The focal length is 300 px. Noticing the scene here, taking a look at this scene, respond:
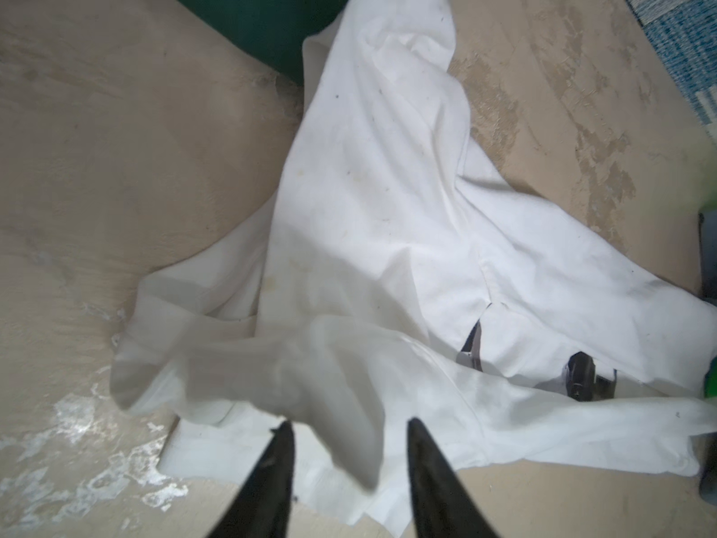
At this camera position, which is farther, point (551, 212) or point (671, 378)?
point (671, 378)

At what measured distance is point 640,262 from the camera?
381mm

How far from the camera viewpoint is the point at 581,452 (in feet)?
1.02

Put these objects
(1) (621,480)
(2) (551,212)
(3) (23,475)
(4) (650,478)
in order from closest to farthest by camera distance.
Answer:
(3) (23,475) < (2) (551,212) < (1) (621,480) < (4) (650,478)

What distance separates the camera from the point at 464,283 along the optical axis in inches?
9.51

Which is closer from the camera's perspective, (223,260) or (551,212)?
(223,260)

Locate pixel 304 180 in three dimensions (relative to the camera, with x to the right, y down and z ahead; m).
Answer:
(-0.028, -0.042, 0.152)

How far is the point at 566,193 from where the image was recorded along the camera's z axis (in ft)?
1.03

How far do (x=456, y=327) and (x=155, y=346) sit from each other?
207mm

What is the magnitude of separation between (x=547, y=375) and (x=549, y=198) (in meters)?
0.16

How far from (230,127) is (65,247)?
100mm

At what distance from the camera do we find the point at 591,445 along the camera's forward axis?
319 mm

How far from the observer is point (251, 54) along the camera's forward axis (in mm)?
167

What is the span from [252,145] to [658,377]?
52.1 centimetres

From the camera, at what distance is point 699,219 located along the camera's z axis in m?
0.45

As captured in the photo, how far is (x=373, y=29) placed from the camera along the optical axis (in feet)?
0.48

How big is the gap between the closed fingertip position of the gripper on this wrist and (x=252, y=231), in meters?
0.12

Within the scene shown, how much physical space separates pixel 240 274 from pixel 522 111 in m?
0.28

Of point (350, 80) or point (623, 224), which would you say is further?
point (623, 224)

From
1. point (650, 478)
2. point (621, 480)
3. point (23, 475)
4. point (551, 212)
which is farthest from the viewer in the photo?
point (650, 478)

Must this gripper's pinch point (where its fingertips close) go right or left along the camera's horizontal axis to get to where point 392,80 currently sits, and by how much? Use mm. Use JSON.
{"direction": "right", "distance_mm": 21}

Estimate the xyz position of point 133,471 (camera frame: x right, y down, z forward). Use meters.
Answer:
(-0.116, 0.097, 0.154)

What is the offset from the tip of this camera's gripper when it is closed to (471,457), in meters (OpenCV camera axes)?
(0.082, 0.076, 0.122)

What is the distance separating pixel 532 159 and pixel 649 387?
31.5 centimetres

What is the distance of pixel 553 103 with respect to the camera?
30.3 centimetres

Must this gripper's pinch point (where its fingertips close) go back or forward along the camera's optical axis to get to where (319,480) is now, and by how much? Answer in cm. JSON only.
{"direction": "forward", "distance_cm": 9.8}

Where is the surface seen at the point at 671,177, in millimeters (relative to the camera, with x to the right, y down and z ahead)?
(426, -117, 416)
